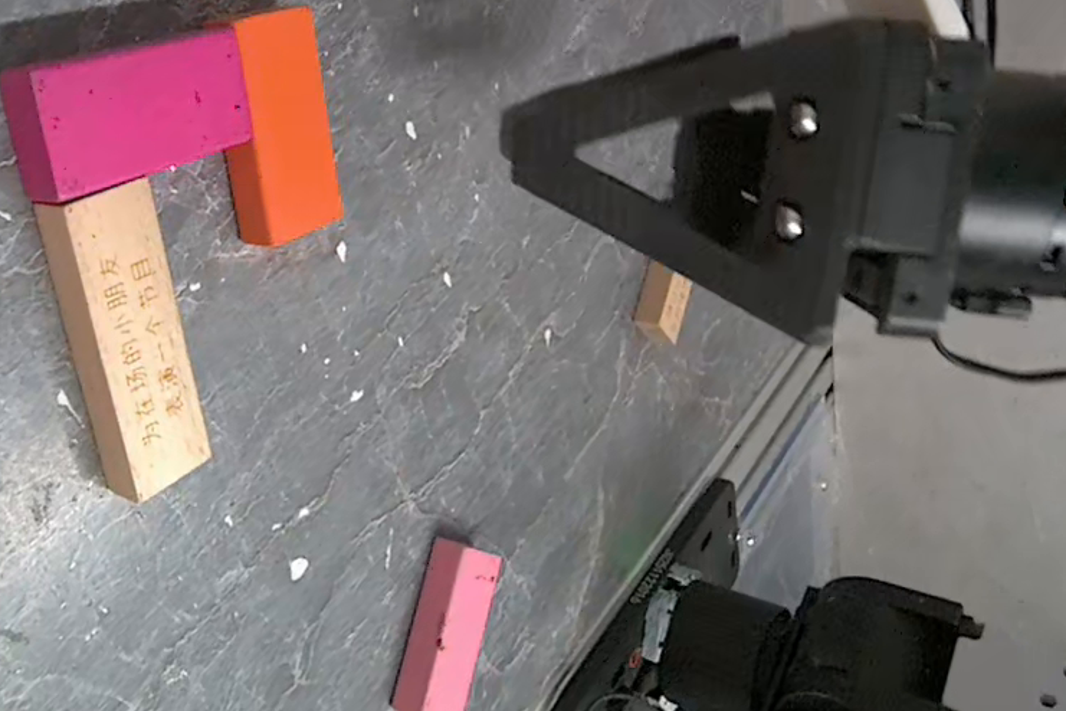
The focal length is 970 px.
Need depth of the magenta brick at <117, 115> from the camera. Report lengths in inches. No need to be exact.

9

